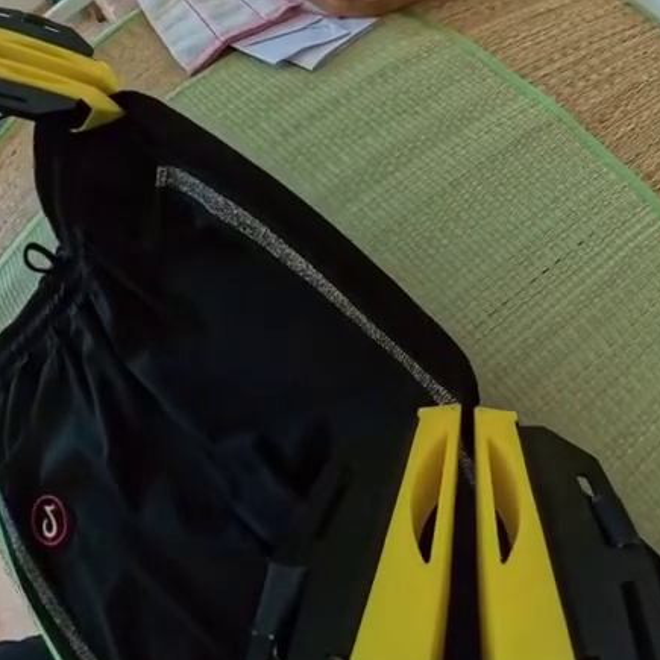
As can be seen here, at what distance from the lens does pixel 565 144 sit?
298 millimetres

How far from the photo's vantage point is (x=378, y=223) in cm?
31.3

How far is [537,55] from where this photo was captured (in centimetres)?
33.7

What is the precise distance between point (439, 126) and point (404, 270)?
5.23 inches

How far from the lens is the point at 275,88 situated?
0.383 metres

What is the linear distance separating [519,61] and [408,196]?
0.615ft

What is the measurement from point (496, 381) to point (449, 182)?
154 mm

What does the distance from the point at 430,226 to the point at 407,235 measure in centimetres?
1.7

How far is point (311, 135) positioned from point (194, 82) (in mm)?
172

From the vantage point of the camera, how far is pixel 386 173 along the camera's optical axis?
0.324 m

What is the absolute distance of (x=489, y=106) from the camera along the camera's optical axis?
32.5 cm

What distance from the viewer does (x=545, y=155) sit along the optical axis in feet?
0.977

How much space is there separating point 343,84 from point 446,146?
0.120 m

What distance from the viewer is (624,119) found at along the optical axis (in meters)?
0.299

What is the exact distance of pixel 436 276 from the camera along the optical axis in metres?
0.287

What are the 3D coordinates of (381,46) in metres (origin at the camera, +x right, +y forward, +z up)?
(0.030, 0.374, 0.273)

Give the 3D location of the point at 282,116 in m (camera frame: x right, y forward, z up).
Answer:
(-0.050, 0.369, 0.188)

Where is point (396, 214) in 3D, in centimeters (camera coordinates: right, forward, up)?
(4.5, 31.1, 8.5)
